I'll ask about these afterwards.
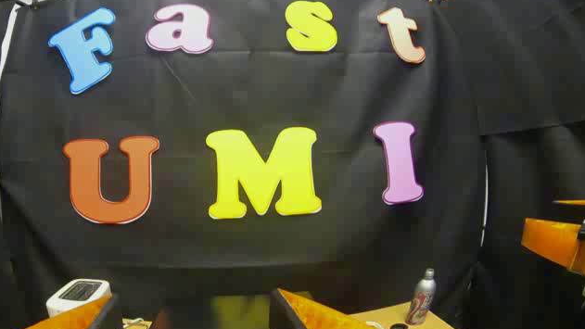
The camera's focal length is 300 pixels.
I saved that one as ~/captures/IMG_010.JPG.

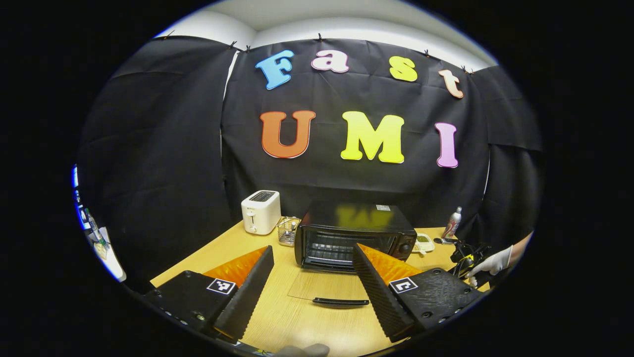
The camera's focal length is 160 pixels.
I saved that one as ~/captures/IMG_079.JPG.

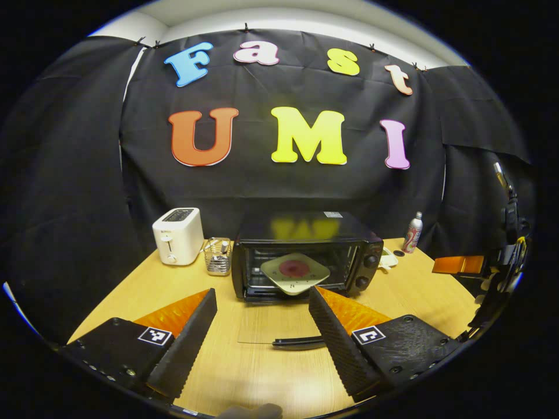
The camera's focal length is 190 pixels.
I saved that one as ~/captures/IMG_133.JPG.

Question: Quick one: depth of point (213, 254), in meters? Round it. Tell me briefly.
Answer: Maybe 0.53 m.

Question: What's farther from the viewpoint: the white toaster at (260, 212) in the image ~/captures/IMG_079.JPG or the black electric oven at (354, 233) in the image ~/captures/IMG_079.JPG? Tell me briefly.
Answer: I think the white toaster.

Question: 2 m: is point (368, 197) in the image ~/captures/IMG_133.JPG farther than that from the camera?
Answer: no

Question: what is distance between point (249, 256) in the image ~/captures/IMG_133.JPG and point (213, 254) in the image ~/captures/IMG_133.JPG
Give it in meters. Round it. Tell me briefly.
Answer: Estimated: 0.20 m.

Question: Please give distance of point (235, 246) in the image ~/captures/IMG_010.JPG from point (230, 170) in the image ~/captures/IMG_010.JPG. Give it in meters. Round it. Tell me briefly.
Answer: ~0.25 m

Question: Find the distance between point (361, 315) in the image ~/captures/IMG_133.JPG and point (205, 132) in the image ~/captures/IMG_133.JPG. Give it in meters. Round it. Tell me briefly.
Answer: I get 0.82 m.

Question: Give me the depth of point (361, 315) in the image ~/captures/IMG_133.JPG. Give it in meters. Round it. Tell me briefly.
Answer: Roughly 0.09 m from the viewpoint.

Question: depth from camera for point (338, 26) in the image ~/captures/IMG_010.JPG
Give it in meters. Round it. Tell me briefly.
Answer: The camera is 1.01 m from point (338, 26) in the image ~/captures/IMG_010.JPG.

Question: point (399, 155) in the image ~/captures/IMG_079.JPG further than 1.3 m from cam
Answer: no

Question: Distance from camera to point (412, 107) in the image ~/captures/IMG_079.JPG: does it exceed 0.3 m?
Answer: yes

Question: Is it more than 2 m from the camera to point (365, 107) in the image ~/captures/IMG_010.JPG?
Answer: no

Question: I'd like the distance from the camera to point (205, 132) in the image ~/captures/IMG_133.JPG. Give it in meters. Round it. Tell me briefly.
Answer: Maybe 0.68 m.

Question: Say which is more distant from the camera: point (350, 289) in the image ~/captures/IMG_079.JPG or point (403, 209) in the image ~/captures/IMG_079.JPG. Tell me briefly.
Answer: That's point (403, 209) in the image ~/captures/IMG_079.JPG.

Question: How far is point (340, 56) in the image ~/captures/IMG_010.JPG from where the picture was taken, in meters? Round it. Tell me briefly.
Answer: I'd say 0.98 m.

